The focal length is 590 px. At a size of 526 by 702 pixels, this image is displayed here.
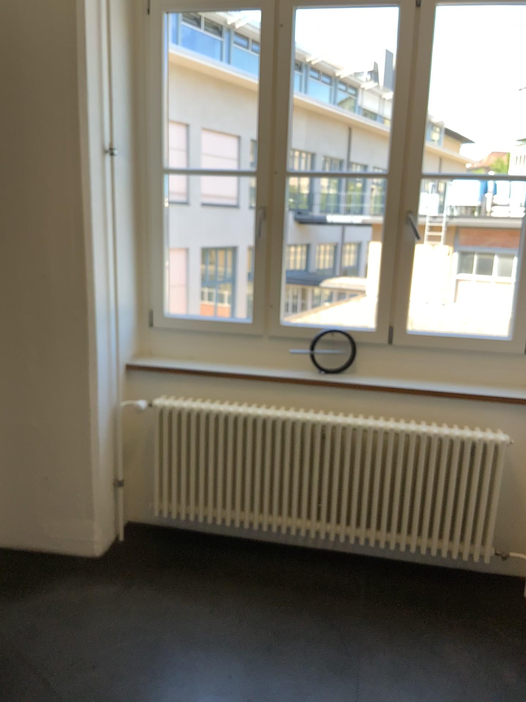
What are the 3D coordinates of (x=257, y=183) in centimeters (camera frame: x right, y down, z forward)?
(-2, -78, 289)

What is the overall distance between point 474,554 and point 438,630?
1.46ft

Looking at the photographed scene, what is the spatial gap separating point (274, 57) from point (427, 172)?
2.90 ft

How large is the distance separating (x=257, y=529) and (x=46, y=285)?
59.9 inches

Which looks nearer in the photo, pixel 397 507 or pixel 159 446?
pixel 397 507

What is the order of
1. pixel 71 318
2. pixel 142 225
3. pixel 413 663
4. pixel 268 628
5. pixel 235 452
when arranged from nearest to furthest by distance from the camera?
pixel 413 663 → pixel 268 628 → pixel 71 318 → pixel 235 452 → pixel 142 225

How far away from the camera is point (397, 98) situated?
8.81 feet

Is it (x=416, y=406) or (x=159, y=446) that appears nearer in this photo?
(x=416, y=406)

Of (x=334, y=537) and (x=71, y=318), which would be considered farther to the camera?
(x=334, y=537)

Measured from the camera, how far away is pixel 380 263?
2.84m

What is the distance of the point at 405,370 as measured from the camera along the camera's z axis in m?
2.90

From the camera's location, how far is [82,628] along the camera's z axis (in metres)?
2.34

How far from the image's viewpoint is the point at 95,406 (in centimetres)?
269

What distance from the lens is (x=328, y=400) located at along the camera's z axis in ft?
9.35

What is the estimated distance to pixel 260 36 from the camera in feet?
9.06

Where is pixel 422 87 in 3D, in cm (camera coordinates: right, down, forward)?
(71, -114, 264)

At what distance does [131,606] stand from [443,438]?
151 cm

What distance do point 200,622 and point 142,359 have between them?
1343 millimetres

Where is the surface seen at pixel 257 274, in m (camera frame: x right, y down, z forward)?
(-0.02, -0.35, 2.96)

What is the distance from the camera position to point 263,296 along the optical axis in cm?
298

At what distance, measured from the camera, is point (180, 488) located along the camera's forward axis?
9.66ft

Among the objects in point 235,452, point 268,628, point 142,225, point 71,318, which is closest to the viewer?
point 268,628

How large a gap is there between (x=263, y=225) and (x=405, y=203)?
2.24 ft
